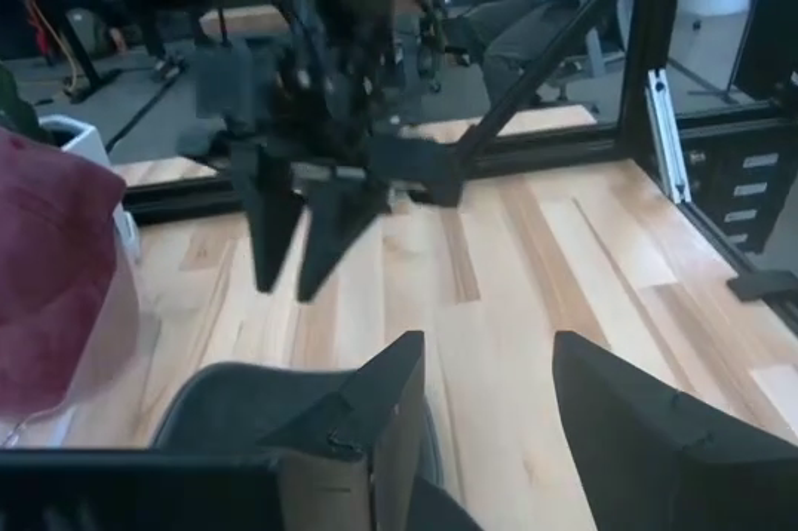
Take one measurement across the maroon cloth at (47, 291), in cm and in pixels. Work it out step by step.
Actual span ≈ 20.1 cm
Edge pixels: (47, 146), (47, 410)
Span in pixels = 410 − 146 = 264 px
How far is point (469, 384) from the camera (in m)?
0.362
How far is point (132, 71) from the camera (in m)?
4.040
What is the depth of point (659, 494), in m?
0.064
